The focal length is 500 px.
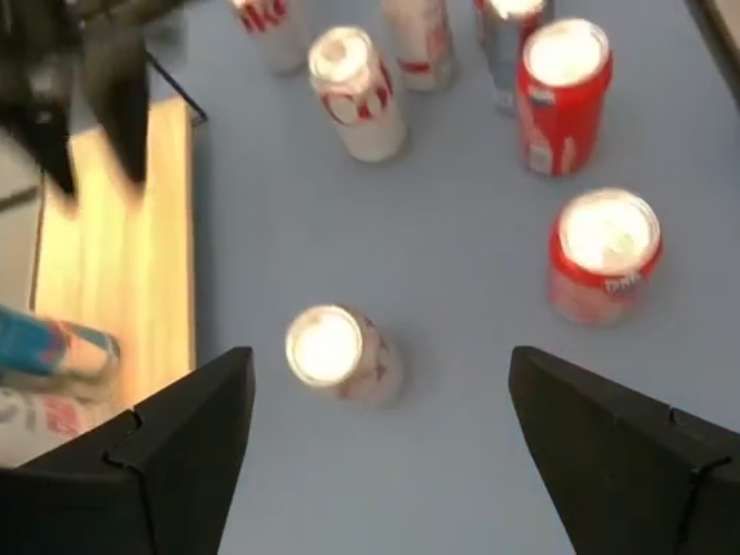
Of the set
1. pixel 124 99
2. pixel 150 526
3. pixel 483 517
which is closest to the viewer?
pixel 150 526

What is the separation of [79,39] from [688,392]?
1.505ft

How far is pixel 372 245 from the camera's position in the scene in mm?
472

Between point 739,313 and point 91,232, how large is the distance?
59.3 cm

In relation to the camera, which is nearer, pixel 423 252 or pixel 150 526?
pixel 150 526

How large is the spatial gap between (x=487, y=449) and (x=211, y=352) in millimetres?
267

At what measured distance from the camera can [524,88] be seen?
0.371 m

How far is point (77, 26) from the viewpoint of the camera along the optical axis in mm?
265

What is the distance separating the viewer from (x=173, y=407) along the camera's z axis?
0.239 ft

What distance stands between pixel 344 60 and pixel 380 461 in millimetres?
329

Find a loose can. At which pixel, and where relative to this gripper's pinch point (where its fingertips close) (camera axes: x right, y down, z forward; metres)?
(332, 353), offset (-0.027, 0.029, 0.207)

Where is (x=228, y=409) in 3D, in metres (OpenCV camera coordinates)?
(-0.025, 0.023, 0.086)

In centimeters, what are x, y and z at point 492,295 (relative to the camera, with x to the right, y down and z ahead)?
(10.2, 1.5, 42.8)

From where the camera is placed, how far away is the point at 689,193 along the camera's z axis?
415 mm

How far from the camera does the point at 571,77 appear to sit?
0.349 meters

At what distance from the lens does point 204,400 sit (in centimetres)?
7.6

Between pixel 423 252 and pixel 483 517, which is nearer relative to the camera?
pixel 483 517

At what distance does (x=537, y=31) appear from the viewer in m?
0.385
